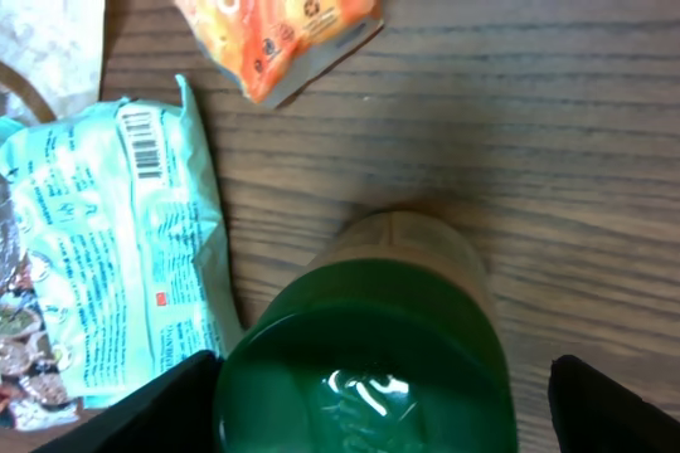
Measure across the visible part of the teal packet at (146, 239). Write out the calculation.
Real span ≈ 7.0 cm
Opposite edges: (30, 269), (222, 221)
Span in pixels = √((222 - 30)² + (269 - 221)²) = 198 px
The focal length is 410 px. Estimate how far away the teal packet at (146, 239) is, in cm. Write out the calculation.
Distance from the camera = focal length · real span / span in pixels = 410 · 7.0 / 198 = 14.5 cm
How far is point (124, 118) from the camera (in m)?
0.145
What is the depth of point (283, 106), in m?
0.155
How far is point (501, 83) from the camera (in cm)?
14.4
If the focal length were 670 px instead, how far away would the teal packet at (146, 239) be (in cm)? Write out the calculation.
Distance from the camera = focal length · real span / span in pixels = 670 · 7.0 / 198 = 23.7 cm
